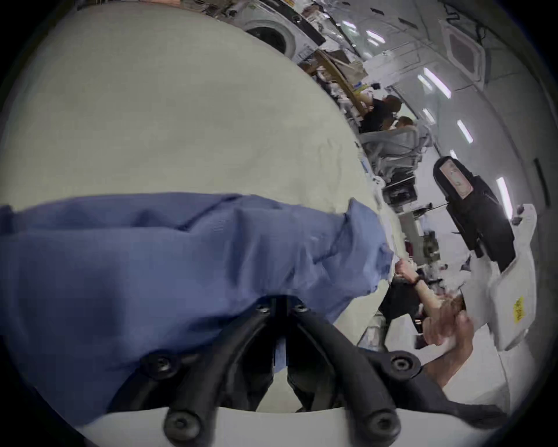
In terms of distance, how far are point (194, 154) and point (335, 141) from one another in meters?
0.384

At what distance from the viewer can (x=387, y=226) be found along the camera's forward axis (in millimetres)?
595

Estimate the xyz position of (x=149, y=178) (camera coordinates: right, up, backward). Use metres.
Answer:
(-0.077, 0.027, -0.075)

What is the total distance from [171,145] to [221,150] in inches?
1.64

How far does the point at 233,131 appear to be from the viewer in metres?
0.135

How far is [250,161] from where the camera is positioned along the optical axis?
0.141 m

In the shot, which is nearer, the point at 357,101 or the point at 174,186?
the point at 174,186

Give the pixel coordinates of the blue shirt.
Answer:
[157,265]

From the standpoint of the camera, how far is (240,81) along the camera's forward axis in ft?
0.556

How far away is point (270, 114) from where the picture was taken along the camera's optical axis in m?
0.193

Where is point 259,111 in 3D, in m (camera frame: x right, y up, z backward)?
(-0.025, 0.143, -0.177)

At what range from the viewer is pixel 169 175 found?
3.37 inches

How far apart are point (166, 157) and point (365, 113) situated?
1.820m

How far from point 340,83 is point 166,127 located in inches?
59.72

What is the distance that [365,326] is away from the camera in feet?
0.850

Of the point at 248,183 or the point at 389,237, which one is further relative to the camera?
the point at 389,237

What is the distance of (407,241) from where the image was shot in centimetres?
257.5

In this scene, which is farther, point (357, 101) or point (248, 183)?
point (357, 101)
